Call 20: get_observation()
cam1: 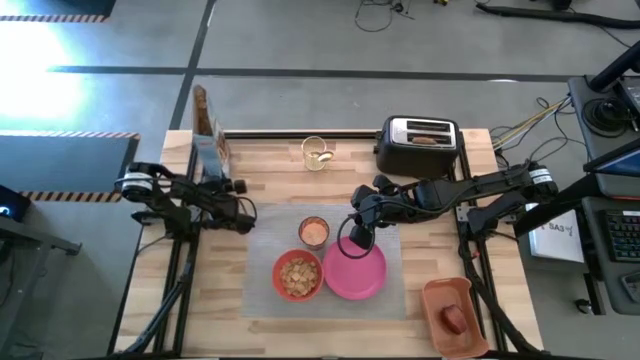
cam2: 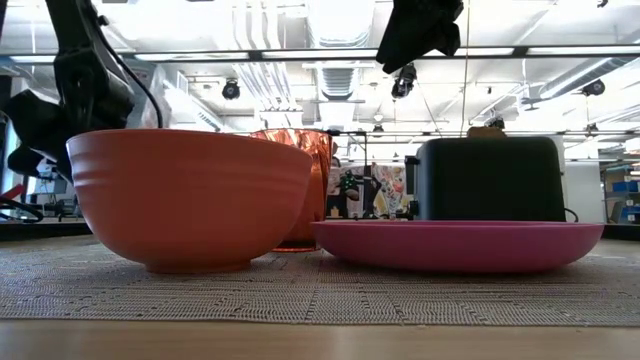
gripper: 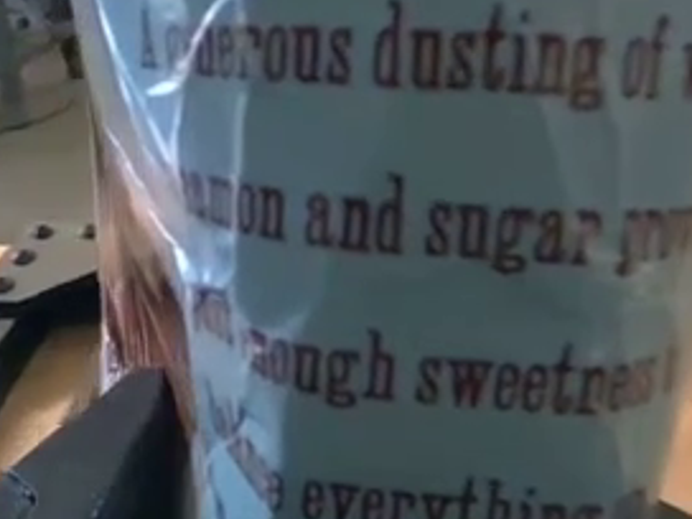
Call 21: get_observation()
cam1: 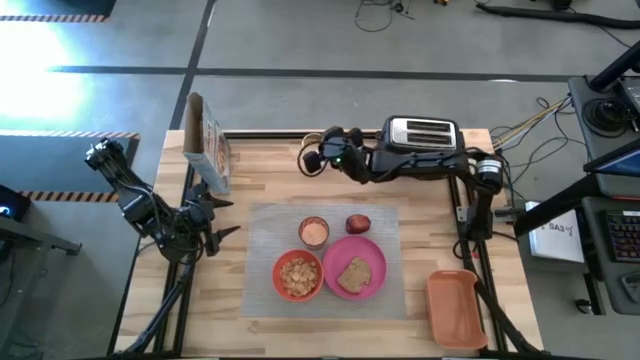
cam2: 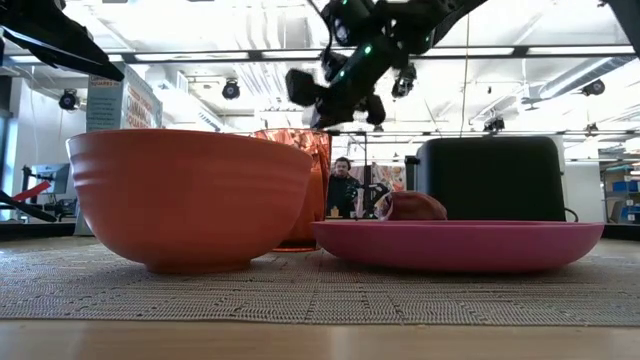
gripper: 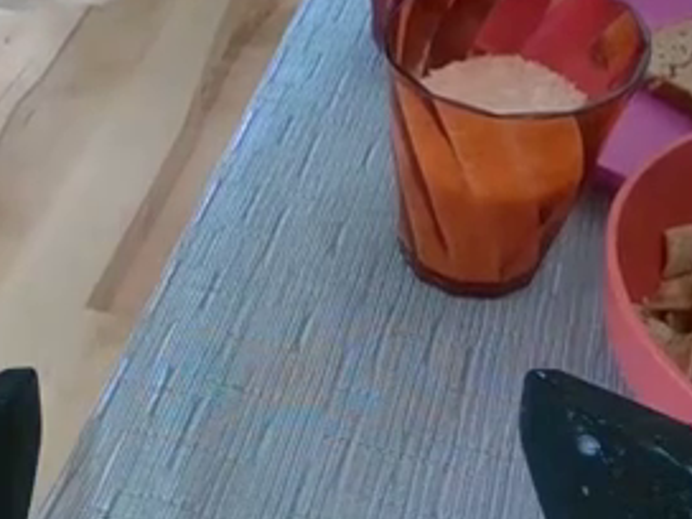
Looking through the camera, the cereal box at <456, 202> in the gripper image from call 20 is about 0.05 m away.
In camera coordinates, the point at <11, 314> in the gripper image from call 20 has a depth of 0.28 m.
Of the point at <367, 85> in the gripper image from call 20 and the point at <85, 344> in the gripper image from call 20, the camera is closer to the point at <367, 85> in the gripper image from call 20.
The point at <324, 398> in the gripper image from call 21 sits 0.33 m from the camera.
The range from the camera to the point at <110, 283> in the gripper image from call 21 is 0.37 m.
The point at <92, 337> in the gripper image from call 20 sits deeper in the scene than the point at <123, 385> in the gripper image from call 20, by 0.19 m.
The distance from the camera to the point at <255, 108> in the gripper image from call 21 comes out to 0.44 m.
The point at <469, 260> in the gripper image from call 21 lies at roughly 0.34 m from the camera.
